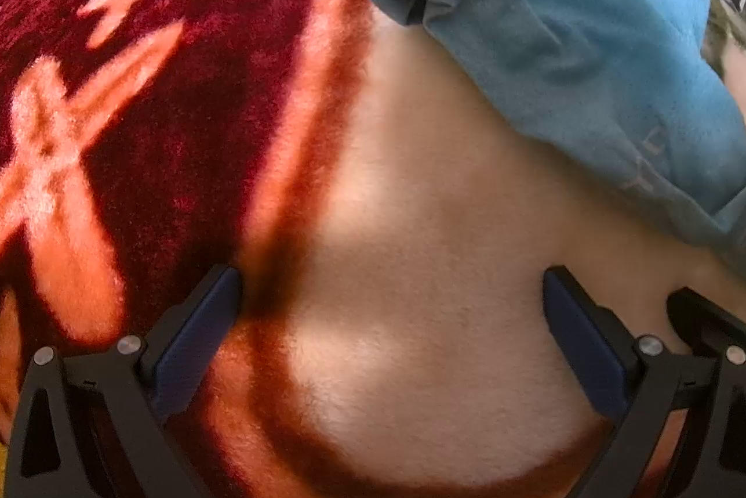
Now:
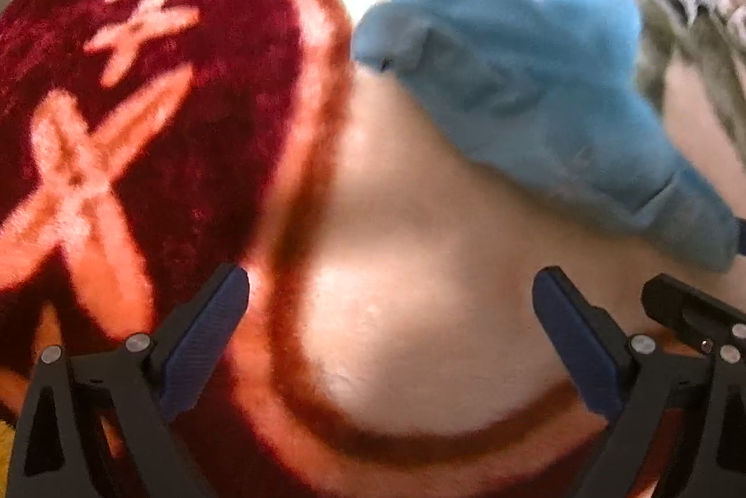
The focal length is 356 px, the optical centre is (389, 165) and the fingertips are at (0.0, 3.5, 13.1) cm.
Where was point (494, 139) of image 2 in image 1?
[550, 109]
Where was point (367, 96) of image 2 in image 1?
[387, 53]
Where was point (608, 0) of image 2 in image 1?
out of view
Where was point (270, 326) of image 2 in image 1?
[253, 334]
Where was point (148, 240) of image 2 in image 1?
[117, 223]
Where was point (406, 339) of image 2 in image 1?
[421, 363]
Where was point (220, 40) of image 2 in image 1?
out of view
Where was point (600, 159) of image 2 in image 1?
[675, 145]
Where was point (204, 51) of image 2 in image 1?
[199, 6]
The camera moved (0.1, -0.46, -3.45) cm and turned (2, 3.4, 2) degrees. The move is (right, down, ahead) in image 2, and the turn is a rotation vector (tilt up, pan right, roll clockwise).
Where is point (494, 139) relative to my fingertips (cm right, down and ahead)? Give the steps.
Match in image 1: (550, 109)
Lens distortion: too large to triangulate
Estimated depth ≈ 14.5 cm
Right of the camera = (x - centre x) · depth / focal length = (494 - 389) · 14.5 / 356 = 4.3 cm
Down from the camera = (y - centre y) · depth / focal length = (139 - 165) · 14.5 / 356 = -1.1 cm
Offset = (right, down, depth) - fingertips = (4.3, -1.1, 14.5) - (0.0, 3.5, 13.1) = (4.3, -4.6, 1.4) cm
Is that point where the fingertips would close? no
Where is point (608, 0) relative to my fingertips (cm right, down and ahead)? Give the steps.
Match in image 1: out of view, so can't triangulate
Estimated depth ≈ 15.7 cm
Right of the camera ≈ 12.4 cm
Down from the camera ≈ -9.3 cm
Offset = (right, down, depth) - fingertips = (12.4, -9.3, 15.7) - (0.0, 3.5, 13.1) = (12.4, -12.8, 2.6) cm
Is that point where the fingertips would close? no
